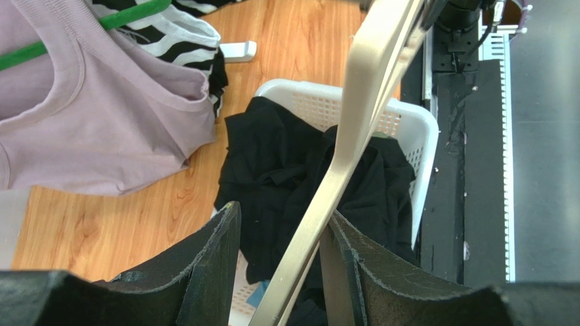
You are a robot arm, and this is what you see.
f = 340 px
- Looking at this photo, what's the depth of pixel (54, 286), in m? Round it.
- About 0.03m.
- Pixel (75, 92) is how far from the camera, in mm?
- I'd estimate 334mm.
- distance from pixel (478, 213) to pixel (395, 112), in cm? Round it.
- About 20cm.
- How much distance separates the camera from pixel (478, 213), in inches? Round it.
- 20in.
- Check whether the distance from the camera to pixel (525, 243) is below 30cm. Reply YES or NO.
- NO
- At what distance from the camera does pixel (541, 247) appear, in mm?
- Roughly 487mm.
